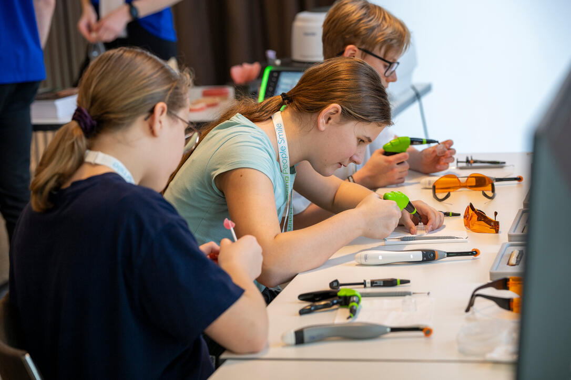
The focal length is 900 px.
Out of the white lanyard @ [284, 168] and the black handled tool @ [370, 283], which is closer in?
The black handled tool.
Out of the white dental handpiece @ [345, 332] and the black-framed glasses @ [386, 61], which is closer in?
The white dental handpiece.
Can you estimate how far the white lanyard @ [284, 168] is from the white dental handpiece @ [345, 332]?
Around 0.56 metres.
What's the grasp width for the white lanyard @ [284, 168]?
Around 0.02 metres.
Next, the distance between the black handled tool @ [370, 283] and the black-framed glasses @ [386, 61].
Around 0.89 metres.
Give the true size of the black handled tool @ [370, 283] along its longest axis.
Around 0.14 metres.
